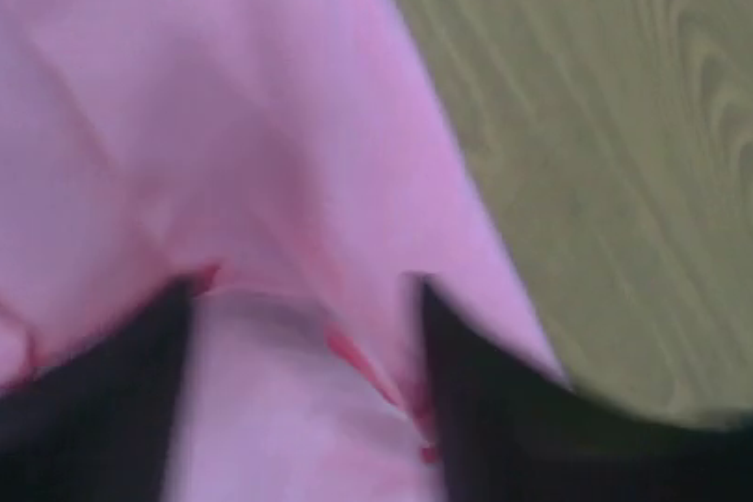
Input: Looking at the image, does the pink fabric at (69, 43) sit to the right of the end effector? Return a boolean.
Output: False
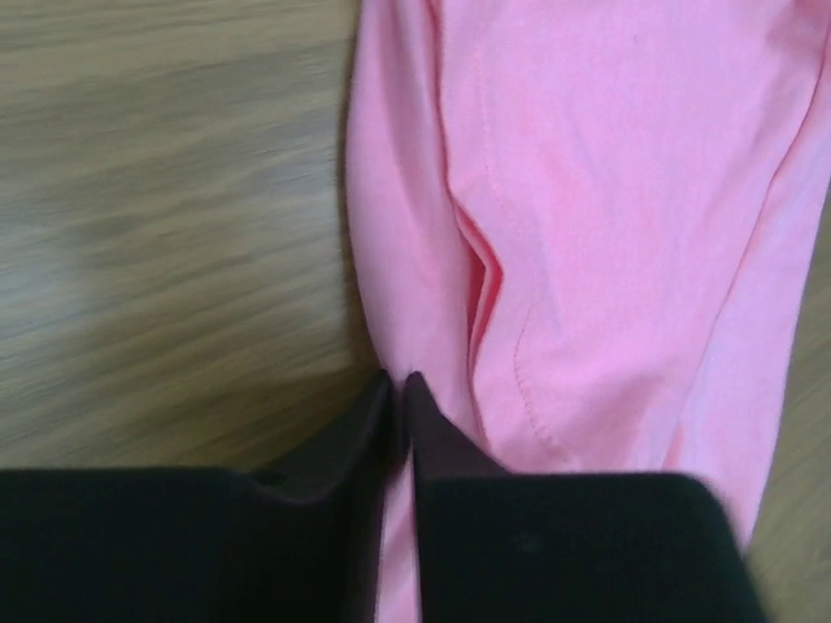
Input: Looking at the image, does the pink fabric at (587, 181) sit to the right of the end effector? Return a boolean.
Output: True
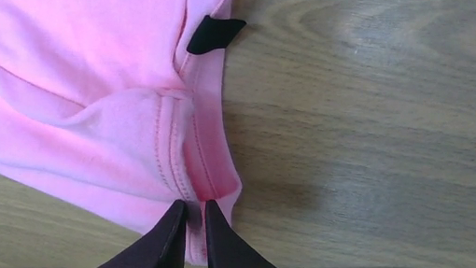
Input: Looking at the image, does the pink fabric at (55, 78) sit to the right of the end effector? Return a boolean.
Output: False
